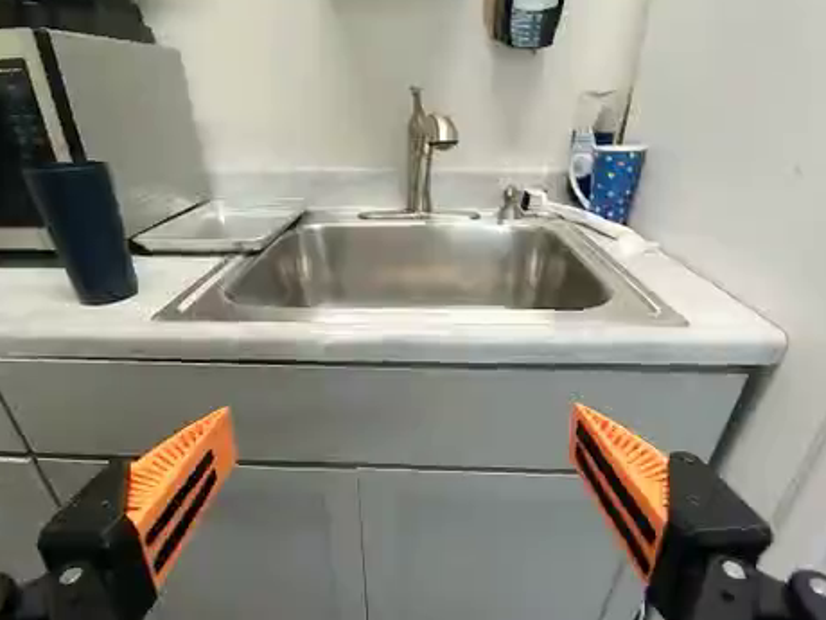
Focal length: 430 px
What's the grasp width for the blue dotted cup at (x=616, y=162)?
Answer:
8.0 centimeters
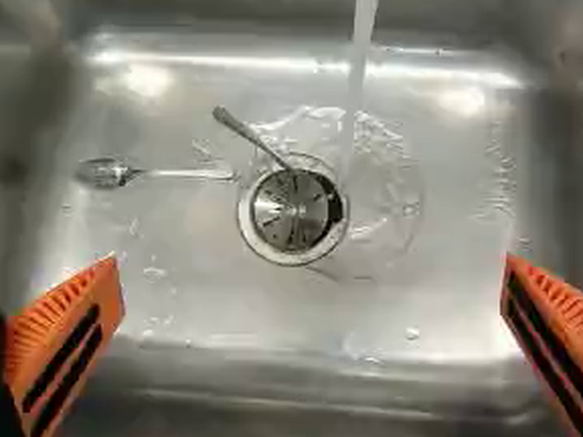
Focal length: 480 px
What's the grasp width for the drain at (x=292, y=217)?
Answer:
10.8 centimeters
